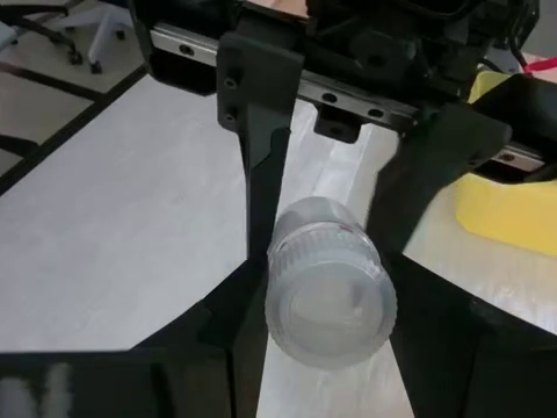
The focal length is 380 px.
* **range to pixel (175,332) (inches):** 2.5
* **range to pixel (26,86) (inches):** 68.9
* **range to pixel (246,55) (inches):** 5.4
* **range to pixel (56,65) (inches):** 73.9
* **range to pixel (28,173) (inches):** 14.3
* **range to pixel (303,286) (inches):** 3.4
